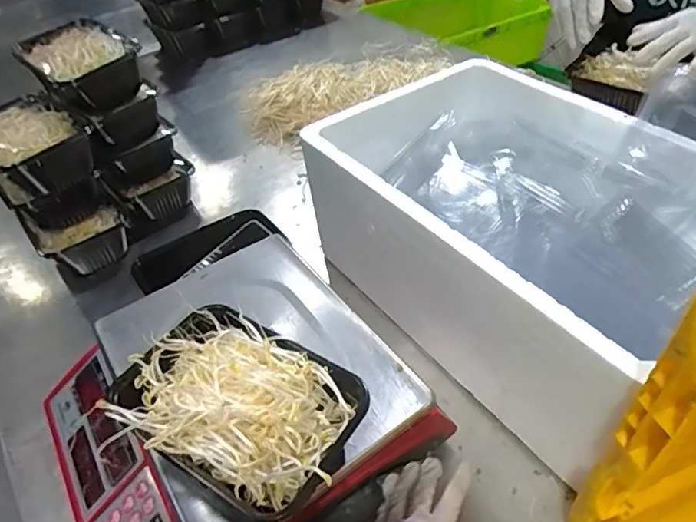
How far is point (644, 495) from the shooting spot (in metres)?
0.398

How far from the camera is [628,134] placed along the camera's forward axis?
57.7 centimetres

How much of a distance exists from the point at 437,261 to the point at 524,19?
1.372 m

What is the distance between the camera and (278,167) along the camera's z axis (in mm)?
952

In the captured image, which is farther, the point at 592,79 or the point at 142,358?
the point at 592,79

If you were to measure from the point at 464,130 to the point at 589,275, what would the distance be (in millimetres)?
252

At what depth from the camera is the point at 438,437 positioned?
49.7cm

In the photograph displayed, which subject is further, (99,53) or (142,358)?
(99,53)

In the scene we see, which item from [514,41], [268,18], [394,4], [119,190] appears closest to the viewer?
[119,190]

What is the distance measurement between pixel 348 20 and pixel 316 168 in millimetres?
979

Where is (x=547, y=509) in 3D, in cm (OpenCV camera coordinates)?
(18.9, 23.4, 47.6)

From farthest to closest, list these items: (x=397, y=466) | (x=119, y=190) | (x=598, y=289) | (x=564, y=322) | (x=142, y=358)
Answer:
1. (x=119, y=190)
2. (x=598, y=289)
3. (x=397, y=466)
4. (x=142, y=358)
5. (x=564, y=322)

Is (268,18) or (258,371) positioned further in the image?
(268,18)

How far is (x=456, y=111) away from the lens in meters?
0.695

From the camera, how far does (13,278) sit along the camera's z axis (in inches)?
28.92

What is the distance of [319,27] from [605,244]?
1.069 meters

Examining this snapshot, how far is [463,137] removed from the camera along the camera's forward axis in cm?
69.0

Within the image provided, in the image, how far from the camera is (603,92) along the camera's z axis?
0.742 meters

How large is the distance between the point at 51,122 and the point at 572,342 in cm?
68.9

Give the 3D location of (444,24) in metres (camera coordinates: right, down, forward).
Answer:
(0.354, -0.855, 1.858)

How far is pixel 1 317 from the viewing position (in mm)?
744

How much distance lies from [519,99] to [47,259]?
683 mm

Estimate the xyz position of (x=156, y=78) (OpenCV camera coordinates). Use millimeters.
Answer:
(-471, -451, 1321)
